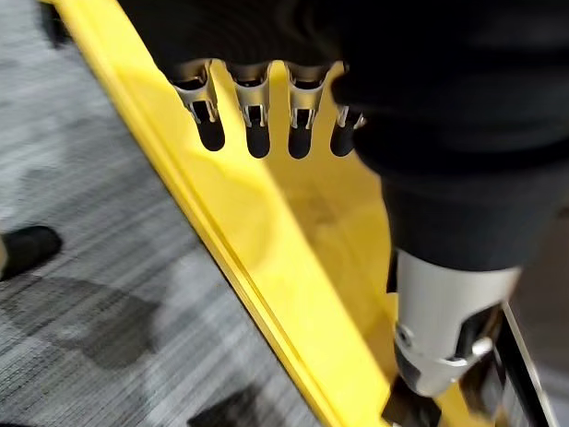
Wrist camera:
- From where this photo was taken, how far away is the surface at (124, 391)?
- 0.476 metres
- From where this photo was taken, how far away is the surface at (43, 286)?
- 0.453 metres
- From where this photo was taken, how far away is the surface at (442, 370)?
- 0.077 metres
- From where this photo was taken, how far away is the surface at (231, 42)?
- 0.078 metres
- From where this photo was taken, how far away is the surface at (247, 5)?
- 0.067 metres
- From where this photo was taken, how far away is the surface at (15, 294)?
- 0.433 metres
